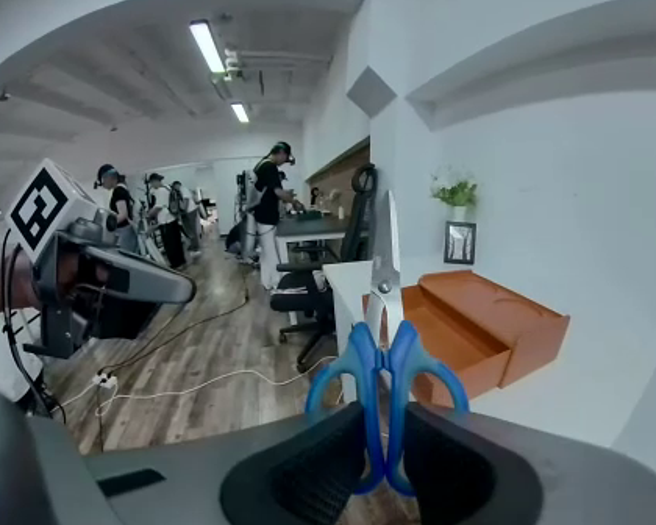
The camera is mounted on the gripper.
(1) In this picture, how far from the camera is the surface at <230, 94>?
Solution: Its depth is about 446.0 cm.
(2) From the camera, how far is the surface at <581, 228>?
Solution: Looks like 47.7 cm.
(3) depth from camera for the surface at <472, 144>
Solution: 95.0 cm.
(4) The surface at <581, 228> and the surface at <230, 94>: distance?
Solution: I'd say 597.0 cm.
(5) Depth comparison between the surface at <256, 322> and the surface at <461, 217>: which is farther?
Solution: The surface at <256, 322> lies farther out.
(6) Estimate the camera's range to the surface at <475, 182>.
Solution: Looks like 84.9 cm.
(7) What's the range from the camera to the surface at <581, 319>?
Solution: The surface at <581, 319> sits about 45.9 cm away.
